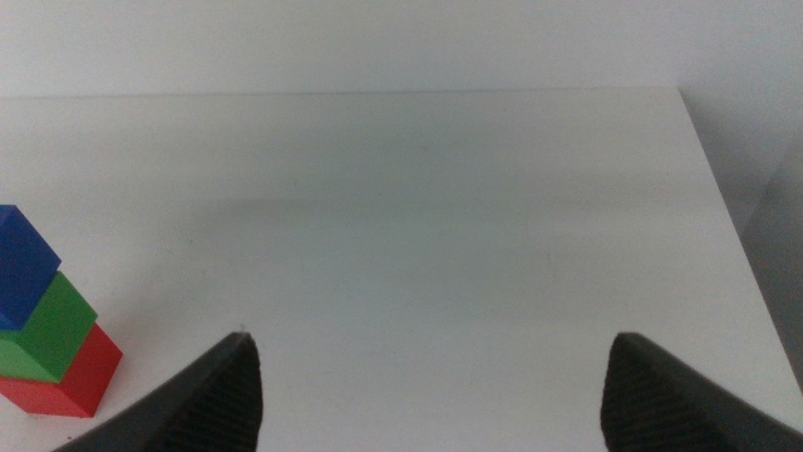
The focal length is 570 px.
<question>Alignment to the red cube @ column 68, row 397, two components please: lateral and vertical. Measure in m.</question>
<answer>The move is 0.218 meters to the left and 0.154 meters down.</answer>
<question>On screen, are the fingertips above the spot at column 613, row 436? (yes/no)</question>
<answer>Yes.</answer>
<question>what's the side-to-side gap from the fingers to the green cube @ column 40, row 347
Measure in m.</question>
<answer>It's 0.218 meters to the left.</answer>
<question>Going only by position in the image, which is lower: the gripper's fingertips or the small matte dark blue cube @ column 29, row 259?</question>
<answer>The gripper's fingertips are lower in the image.</answer>
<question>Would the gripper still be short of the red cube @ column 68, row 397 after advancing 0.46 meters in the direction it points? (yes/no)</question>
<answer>no</answer>
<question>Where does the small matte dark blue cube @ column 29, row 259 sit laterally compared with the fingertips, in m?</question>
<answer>Something like 0.219 meters to the left.</answer>
